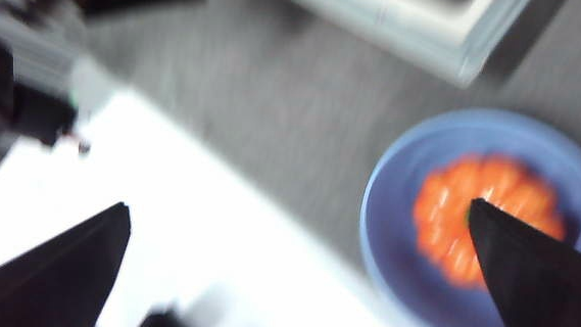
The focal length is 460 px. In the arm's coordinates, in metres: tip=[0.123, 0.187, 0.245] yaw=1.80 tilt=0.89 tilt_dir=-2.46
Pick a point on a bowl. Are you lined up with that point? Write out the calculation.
Bowl: pixel (397, 270)
Where the gripper would land if lowered vertically: (443, 264)
Error right in the image ≈ -0.031 m
Error up in the image ≈ -0.001 m
Image right, in the arm's axes = (cos(yaw), sin(yaw)) = (cos(1.80), sin(1.80)) = (-0.227, 0.974)
Image up, in the arm's axes = (-sin(yaw), cos(yaw)) = (-0.974, -0.227)
Move = error right × image right + error up × image up = -0.031 × (-0.227, 0.974) + (-0.001) × (-0.974, -0.227) = (0.008, -0.030) m
Target = tip + move = (0.123, 0.187) + (0.008, -0.030) = (0.131, 0.157) m
Distance to move = √(0.008² + (-0.030)²) = 0.031 m
Lined up (within 0.02 m)? 0.031 ≥ 0.02, so no
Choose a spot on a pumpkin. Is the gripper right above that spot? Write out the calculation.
Pumpkin: pixel (444, 220)
Where the gripper would land if lowered vertically: (443, 264)
Error right in the image ≈ 0.005 m
Error up in the image ≈ 0.025 m
Image right, in the arm's axes = (cos(yaw), sin(yaw)) = (cos(1.80), sin(1.80)) = (-0.227, 0.974)
Image up, in the arm's axes = (-sin(yaw), cos(yaw)) = (-0.974, -0.227)
Move = error right × image right + error up × image up = 0.005 × (-0.227, 0.974) + 0.025 × (-0.974, -0.227) = (-0.025, -0.001) m
Target = tip + move = (0.123, 0.187) + (-0.025, -0.001) = (0.098, 0.186) m
Distance to move = √((-0.025)² + (-0.001)²) = 0.025 m
Lined up (within 0.02 m)? 0.025 ≥ 0.02, so no
